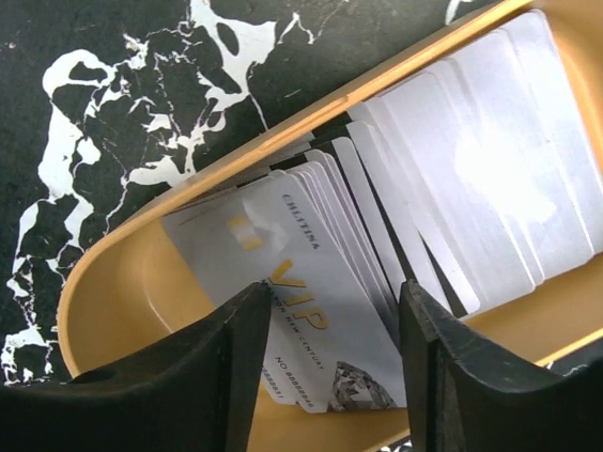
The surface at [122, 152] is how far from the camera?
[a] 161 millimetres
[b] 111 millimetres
[a] 161 millimetres
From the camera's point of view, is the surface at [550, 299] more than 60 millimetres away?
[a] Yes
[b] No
[a] Yes
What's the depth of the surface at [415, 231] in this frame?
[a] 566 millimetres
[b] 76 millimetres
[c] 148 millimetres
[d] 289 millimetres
[c] 148 millimetres
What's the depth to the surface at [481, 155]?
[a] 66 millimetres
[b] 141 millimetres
[b] 141 millimetres
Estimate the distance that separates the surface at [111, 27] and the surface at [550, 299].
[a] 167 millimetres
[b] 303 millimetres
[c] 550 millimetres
[a] 167 millimetres
